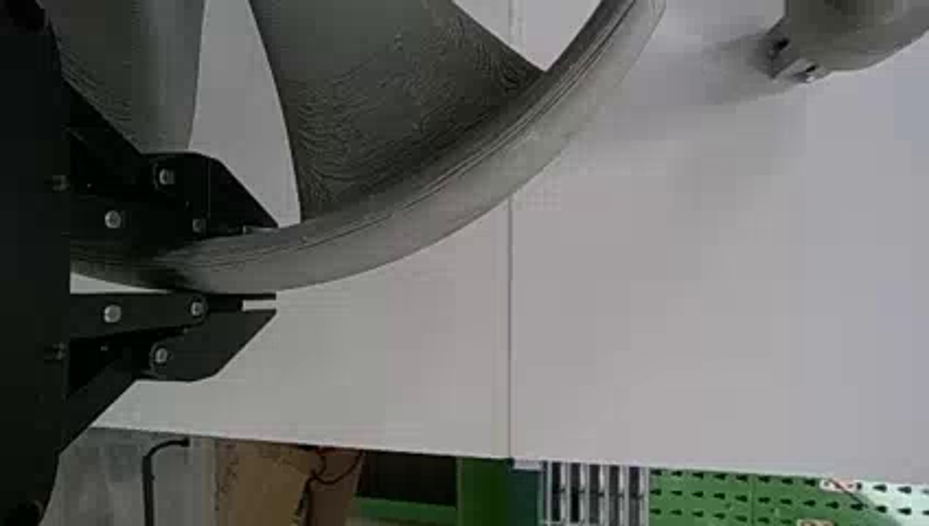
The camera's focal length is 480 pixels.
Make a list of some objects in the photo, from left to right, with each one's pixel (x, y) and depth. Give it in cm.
1. cardboard box: [257, 483]; 74.3 cm
2. gray plastic part: [813, 40]; 25.5 cm

